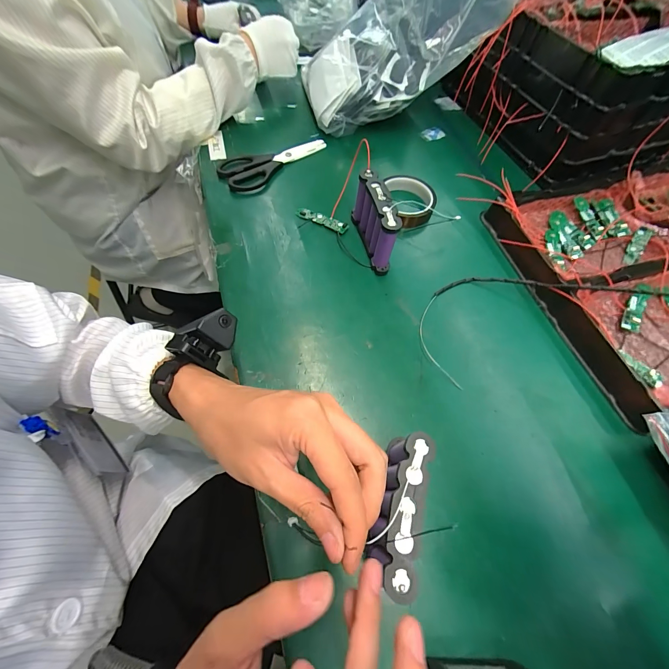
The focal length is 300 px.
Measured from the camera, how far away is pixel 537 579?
0.885 feet

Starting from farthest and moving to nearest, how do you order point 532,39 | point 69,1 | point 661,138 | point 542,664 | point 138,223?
1. point 138,223
2. point 661,138
3. point 532,39
4. point 69,1
5. point 542,664

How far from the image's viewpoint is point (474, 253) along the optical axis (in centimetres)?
46.3

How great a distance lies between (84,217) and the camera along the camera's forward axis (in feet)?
2.063

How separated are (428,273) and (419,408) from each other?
212 millimetres

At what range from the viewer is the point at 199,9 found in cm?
71.5

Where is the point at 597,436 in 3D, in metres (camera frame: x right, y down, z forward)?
(0.293, 0.114, 0.338)

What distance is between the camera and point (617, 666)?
24.5 cm

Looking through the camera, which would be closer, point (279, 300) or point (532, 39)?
point (279, 300)

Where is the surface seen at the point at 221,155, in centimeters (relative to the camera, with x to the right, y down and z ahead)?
(-19.6, -31.1, 52.6)

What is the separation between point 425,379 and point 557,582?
20.9 centimetres

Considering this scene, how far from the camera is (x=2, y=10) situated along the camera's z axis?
0.347 m

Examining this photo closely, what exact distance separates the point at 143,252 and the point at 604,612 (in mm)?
936

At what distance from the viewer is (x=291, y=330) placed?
371 millimetres

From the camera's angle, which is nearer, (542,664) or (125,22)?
(542,664)

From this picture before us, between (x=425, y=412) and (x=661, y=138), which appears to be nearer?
(x=425, y=412)

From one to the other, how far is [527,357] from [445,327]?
0.106m

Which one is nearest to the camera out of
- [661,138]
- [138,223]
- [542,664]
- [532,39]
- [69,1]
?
[542,664]

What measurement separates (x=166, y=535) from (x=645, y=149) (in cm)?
91.5

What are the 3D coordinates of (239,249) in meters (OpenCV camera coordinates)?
(-0.132, -0.118, 0.421)

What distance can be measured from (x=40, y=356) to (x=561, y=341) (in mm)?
555

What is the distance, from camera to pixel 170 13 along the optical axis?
69.3cm

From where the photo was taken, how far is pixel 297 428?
0.570 feet
